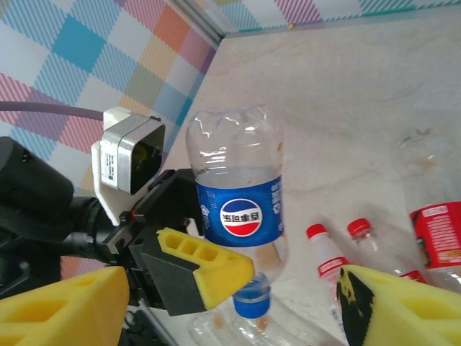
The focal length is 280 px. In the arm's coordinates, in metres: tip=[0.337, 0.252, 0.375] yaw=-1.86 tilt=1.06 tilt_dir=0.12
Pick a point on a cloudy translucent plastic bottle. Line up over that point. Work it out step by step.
Cloudy translucent plastic bottle: at (234, 144)
Spot straight below the gripper: (401, 305)
Error right in the picture ≈ -0.025 m
Error up in the picture ≈ 0.082 m
Picture right, in the arm's axes = (cos(yaw), sin(yaw)) = (cos(-1.86), sin(-1.86)) = (-0.285, -0.958)
Picture up, in the arm's axes = (-sin(yaw), cos(yaw)) = (0.958, -0.285)
Move = error right × picture right + error up × picture up = -0.025 × (-0.285, -0.958) + 0.082 × (0.958, -0.285) = (0.086, 0.001) m
Target = tip + move = (0.337, 0.252) + (0.086, 0.001) = (0.423, 0.253) m
Distance to move = √(0.086² + 0.001²) = 0.086 m
Lined up before the move (within 0.02 m)? 0.086 ≥ 0.02, so no
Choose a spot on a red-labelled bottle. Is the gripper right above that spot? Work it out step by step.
Red-labelled bottle: at (378, 256)
Spot straight below the gripper: (401, 305)
Error right in the picture ≈ -0.009 m
Error up in the picture ≈ 0.060 m
Picture right, in the arm's axes = (cos(yaw), sin(yaw)) = (cos(-1.86), sin(-1.86)) = (-0.285, -0.958)
Picture up, in the arm's axes = (-sin(yaw), cos(yaw)) = (0.958, -0.285)
Move = error right × picture right + error up × picture up = -0.009 × (-0.285, -0.958) + 0.060 × (0.958, -0.285) = (0.060, -0.008) m
Target = tip + move = (0.337, 0.252) + (0.060, -0.008) = (0.397, 0.244) m
Distance to move = √(0.060² + (-0.008)²) = 0.061 m
Lined up (within 0.02 m)? 0.061 ≥ 0.02, so no
